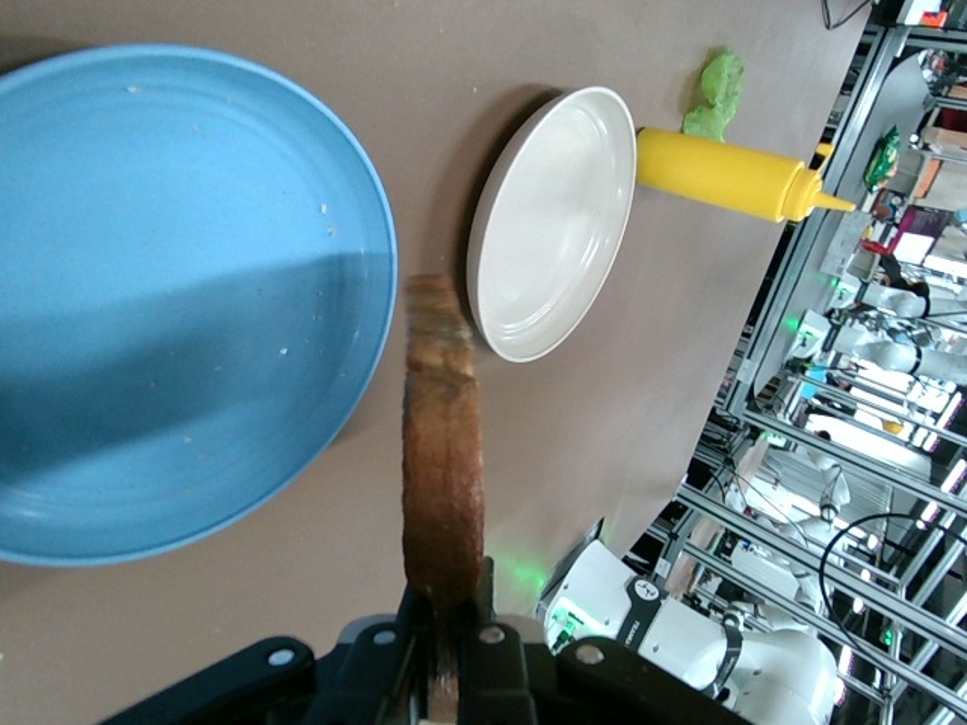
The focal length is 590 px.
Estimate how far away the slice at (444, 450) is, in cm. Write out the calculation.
Physical span ≈ 1.7 cm
Edges: (402, 450), (481, 450)
Span in the image = 481 - 402 = 79 px
Distance = focal length · physical span / span in the image = 590 · 1.7 / 79 = 12.7 cm
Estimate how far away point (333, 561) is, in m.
0.396
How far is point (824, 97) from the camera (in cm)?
100.7
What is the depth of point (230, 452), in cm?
26.9
